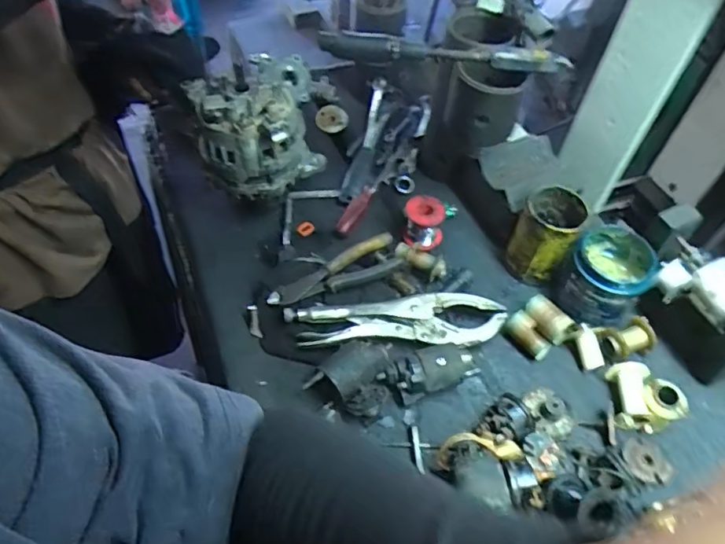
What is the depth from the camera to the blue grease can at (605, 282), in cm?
68.8
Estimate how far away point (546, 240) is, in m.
0.688
